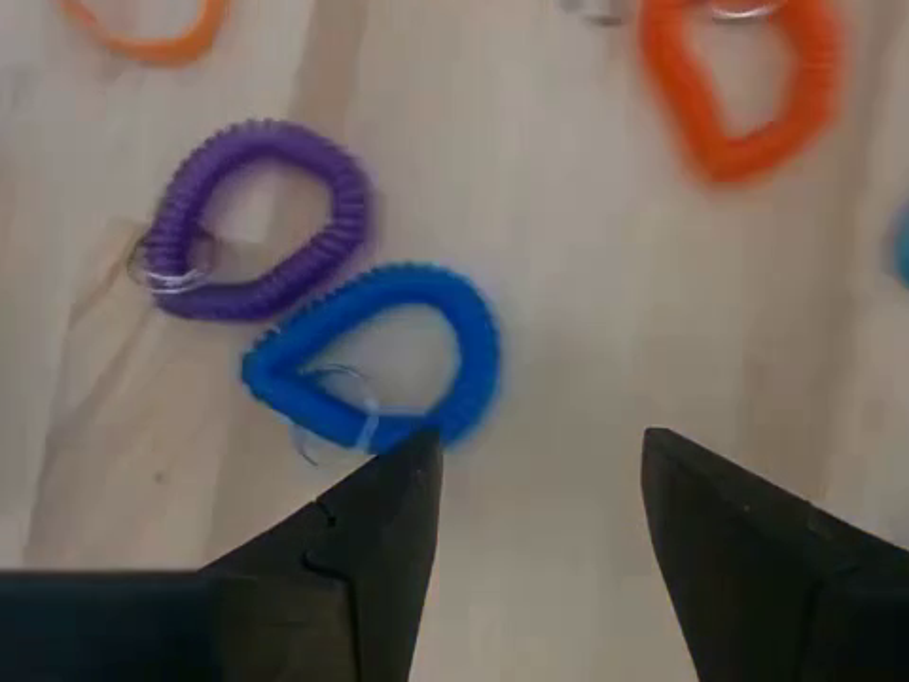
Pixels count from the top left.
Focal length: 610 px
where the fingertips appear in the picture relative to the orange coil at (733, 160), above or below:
below
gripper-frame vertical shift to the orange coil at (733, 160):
up: 4.6 cm
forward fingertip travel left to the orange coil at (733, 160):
5.2 cm
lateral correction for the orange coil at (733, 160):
right
